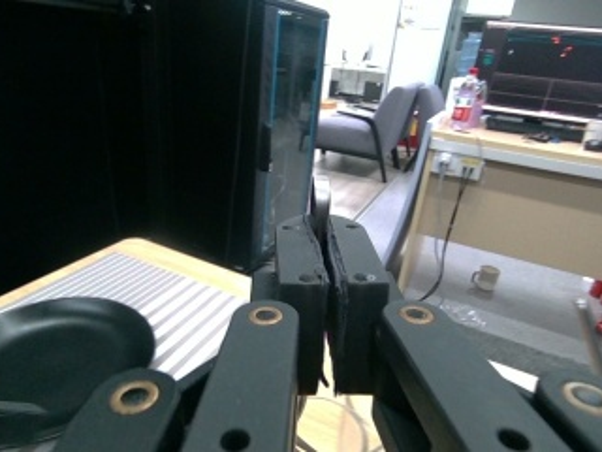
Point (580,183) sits 1.39 metres from the camera.
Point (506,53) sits 1.68 metres from the camera.
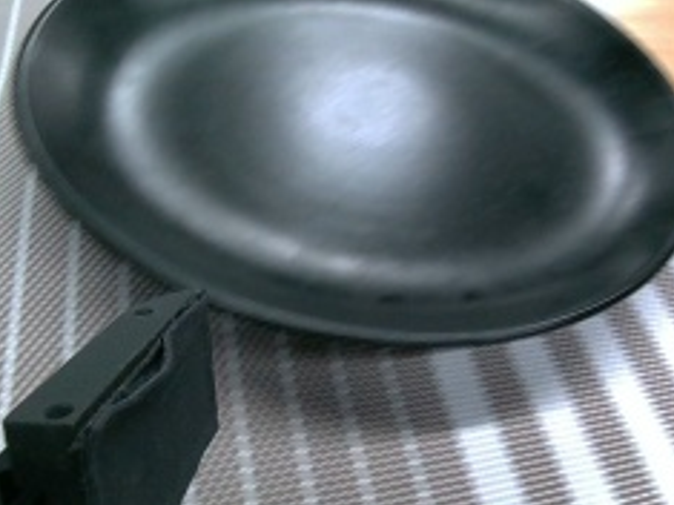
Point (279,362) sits 0.16 metres from the camera.
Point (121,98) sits 0.20 metres from the camera.
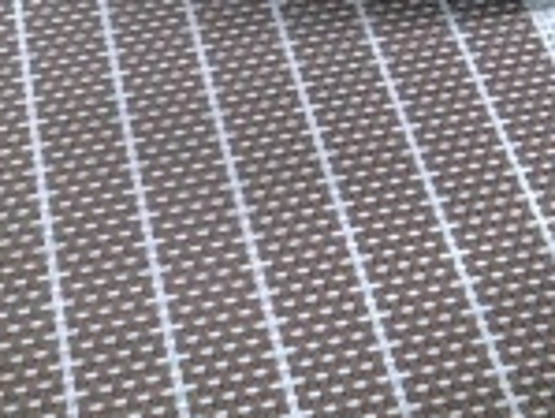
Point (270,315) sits 0.10 metres from the camera.
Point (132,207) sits 0.11 metres from the camera.
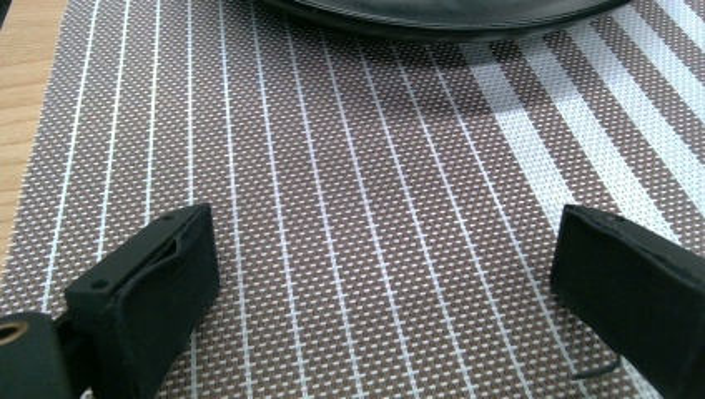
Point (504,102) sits 0.13 metres from the camera.
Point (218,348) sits 0.09 metres from the camera.
